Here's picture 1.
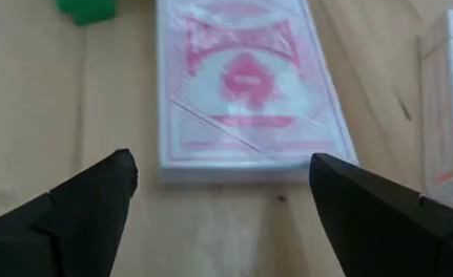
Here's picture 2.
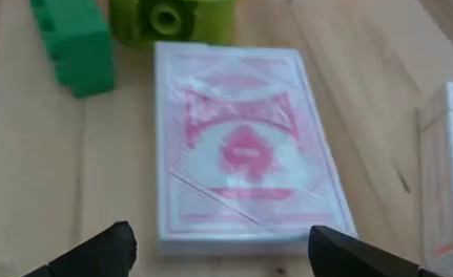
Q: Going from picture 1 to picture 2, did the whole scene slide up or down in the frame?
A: down
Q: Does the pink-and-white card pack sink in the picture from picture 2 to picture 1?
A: no
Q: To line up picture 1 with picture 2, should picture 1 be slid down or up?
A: down
